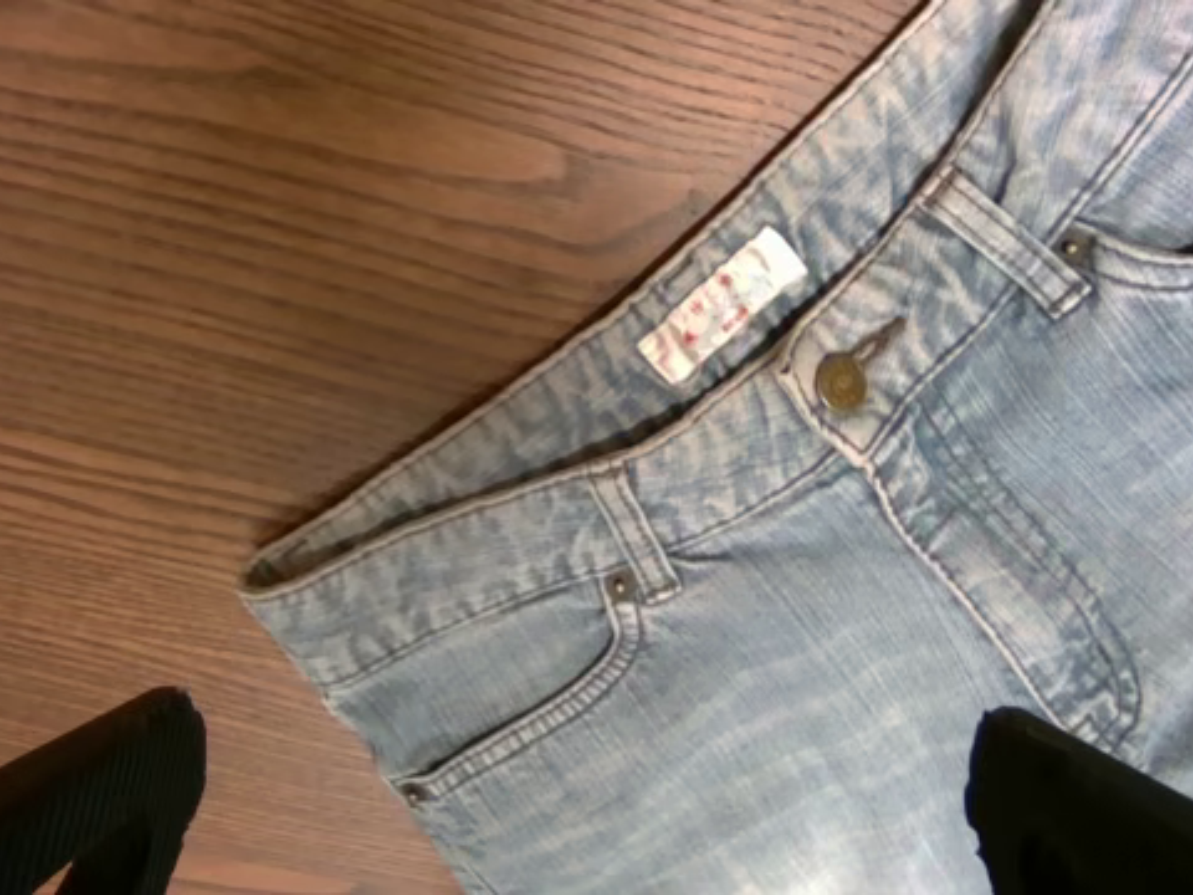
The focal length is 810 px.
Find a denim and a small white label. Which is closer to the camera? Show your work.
Denim: at (664, 620), depth: about 27.8 cm
Small white label: at (719, 309), depth: about 24.1 cm
Compare the depths: 24.1 < 27.8
Closer to the camera: small white label
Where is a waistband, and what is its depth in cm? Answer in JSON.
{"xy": [940, 175], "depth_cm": 23.0}
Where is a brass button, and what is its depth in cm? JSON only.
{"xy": [841, 374], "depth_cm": 24.9}
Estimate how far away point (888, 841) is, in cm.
31.9
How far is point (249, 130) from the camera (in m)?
0.218
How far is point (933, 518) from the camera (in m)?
0.268
